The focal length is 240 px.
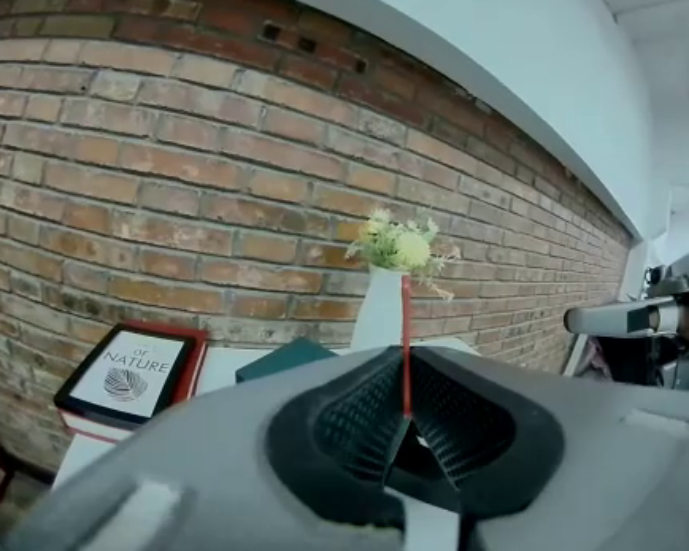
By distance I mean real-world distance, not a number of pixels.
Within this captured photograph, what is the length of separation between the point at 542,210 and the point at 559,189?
0.572 ft

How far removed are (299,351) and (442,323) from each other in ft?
1.429

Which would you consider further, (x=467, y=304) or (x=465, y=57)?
(x=467, y=304)

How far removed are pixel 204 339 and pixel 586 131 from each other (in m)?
1.274

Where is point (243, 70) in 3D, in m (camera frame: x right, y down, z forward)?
(-0.210, -0.364, 0.347)

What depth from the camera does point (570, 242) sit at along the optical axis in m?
0.833

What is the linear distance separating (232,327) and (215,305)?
58mm

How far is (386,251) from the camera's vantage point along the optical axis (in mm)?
377

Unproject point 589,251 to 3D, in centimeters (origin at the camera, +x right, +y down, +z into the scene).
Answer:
(142.0, -8.0, 95.3)

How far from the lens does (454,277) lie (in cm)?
63.5

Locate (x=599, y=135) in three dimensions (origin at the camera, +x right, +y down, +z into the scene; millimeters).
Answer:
(1004, -534, 511)

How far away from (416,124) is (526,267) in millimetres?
683

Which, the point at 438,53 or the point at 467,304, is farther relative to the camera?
the point at 467,304

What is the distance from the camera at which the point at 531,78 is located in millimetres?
353

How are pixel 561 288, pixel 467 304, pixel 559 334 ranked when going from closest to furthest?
pixel 467 304 → pixel 561 288 → pixel 559 334

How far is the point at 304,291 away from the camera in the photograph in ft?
1.693

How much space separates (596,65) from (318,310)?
4.731ft

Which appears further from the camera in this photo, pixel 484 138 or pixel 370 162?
pixel 484 138

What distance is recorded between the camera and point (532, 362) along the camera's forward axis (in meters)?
0.996

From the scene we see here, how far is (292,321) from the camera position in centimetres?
52.9

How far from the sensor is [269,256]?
474mm

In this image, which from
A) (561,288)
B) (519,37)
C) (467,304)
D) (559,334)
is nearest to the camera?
(519,37)

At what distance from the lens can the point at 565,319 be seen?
172mm
